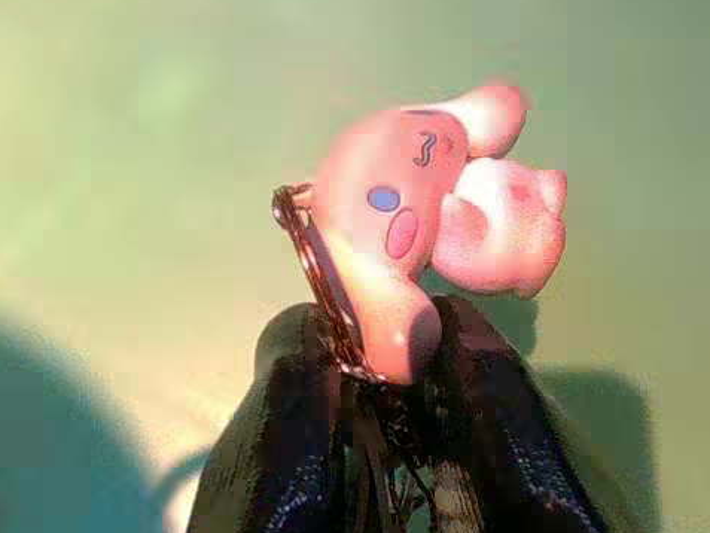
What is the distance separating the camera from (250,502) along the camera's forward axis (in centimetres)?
6.1

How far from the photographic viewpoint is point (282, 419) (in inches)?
2.66

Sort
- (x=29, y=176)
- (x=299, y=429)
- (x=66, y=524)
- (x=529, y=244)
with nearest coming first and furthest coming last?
(x=299, y=429) < (x=529, y=244) < (x=66, y=524) < (x=29, y=176)

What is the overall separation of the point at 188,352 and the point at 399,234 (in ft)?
0.27

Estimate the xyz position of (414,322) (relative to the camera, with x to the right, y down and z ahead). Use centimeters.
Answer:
(0.8, 0.8, 8.2)

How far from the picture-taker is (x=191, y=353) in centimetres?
15.1

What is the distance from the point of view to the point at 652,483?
5.61 inches

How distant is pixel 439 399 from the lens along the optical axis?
0.254 feet

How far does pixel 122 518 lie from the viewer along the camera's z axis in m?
0.13

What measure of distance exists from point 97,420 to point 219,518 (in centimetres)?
9.5

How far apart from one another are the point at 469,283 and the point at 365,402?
0.03 metres

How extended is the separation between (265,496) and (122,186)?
0.13 metres

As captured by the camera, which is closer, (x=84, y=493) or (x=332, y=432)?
(x=332, y=432)

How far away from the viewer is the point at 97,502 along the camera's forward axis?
135 millimetres

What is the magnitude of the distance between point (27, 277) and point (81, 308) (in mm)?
19

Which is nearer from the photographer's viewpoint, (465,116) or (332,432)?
(332,432)

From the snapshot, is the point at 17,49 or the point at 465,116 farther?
the point at 17,49

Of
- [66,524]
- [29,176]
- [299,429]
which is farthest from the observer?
[29,176]

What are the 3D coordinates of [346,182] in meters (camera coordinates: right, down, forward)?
(-0.001, -0.012, 0.091)

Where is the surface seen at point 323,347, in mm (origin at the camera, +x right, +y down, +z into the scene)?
(-4, 11, 80)

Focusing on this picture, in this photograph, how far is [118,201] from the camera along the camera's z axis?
0.555 ft

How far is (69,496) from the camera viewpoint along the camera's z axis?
0.14 meters

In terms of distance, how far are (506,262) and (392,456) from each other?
36mm
